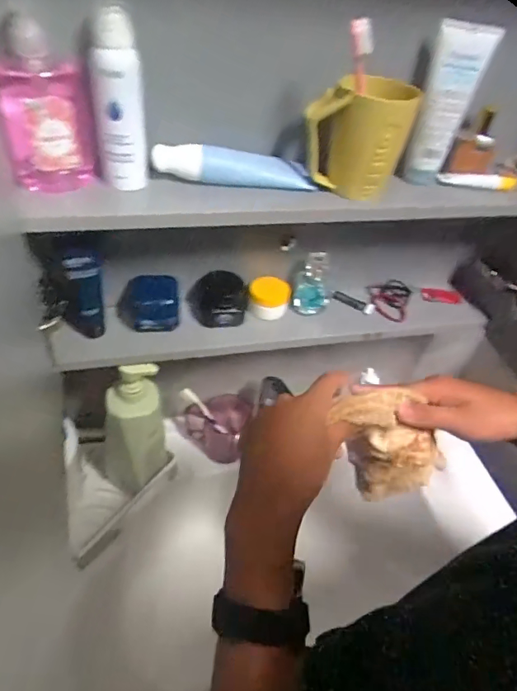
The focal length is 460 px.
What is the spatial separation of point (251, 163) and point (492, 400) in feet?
1.14

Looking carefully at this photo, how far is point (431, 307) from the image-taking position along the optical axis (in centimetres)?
71.9

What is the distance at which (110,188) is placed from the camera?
1.616 ft

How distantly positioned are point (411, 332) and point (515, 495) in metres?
0.39

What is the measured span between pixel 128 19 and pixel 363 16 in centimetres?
19.9

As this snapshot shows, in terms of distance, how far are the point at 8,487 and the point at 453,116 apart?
748mm

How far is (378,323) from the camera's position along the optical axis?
2.229ft

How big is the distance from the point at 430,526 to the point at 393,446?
50.8cm

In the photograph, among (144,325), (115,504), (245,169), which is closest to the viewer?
(245,169)

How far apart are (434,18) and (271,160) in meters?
0.20

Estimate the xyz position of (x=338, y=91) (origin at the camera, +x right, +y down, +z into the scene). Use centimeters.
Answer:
(8.3, -26.4, 48.2)

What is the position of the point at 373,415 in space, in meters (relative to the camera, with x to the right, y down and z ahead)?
(0.103, 0.063, 0.417)

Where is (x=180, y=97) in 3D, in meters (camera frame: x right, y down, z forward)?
(-0.081, -0.258, 0.481)

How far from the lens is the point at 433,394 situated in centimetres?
44.9

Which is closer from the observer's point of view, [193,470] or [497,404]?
[497,404]

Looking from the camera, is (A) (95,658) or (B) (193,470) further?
(B) (193,470)

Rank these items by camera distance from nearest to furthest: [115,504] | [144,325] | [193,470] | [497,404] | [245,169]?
[497,404] < [245,169] < [144,325] < [115,504] < [193,470]

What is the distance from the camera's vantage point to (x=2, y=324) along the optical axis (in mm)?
610

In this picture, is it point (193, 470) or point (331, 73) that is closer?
point (331, 73)

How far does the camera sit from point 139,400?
638mm

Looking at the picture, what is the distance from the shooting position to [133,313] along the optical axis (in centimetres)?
59.7

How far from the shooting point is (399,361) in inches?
38.27

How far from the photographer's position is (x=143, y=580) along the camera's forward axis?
2.371 ft
